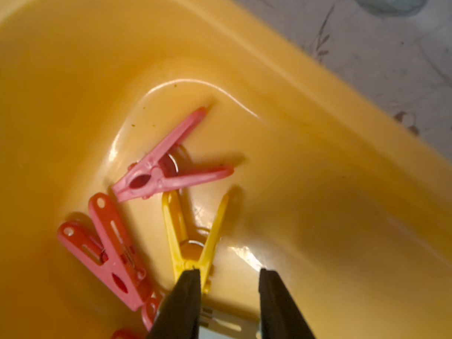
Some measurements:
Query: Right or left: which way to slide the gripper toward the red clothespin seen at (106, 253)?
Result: left
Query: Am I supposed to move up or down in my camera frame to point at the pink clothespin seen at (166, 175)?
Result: up
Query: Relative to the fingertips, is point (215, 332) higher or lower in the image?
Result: lower
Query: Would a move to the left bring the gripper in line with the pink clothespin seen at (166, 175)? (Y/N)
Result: Y
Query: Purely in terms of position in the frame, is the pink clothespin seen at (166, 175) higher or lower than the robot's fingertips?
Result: higher
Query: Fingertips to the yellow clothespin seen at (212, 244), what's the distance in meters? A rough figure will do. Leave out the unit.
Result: 0.02
